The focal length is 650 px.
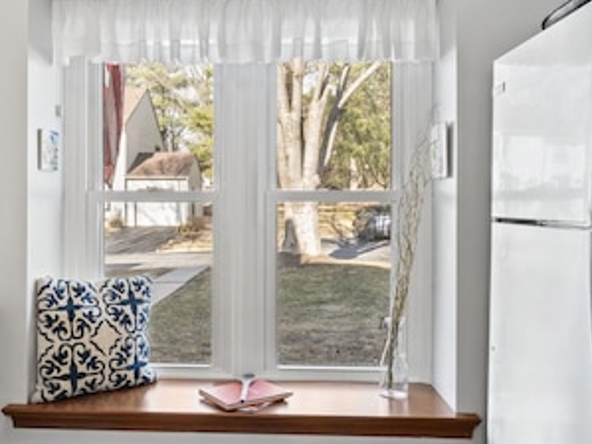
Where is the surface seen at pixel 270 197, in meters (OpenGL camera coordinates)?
(-0.10, 0.10, -2.50)

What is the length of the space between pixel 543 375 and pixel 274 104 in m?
1.38

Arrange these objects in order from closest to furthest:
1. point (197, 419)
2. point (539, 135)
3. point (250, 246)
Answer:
point (539, 135) < point (197, 419) < point (250, 246)

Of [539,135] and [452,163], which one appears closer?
[539,135]

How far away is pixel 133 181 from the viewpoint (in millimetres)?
2518

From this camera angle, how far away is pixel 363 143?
2508mm

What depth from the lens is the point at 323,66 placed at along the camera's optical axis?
2503mm

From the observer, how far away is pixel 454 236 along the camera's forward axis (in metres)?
2.18

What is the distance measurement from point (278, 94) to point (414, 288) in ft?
2.94

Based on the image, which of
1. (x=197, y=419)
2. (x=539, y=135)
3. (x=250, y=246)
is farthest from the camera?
(x=250, y=246)

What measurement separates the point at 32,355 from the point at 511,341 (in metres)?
1.54

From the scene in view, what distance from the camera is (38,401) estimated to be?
7.17 ft

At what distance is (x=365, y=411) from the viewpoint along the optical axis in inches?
85.9

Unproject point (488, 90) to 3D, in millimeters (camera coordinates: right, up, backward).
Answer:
(612, 427, -2141)

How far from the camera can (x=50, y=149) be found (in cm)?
228

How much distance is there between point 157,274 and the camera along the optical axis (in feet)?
8.31

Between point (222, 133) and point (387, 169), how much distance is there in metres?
0.64

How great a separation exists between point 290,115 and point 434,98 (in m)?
0.54

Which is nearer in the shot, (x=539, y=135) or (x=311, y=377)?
(x=539, y=135)

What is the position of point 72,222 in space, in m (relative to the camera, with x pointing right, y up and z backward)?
(-0.87, 0.00, -2.47)

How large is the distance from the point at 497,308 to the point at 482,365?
14.2 inches

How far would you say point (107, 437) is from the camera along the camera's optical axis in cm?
217
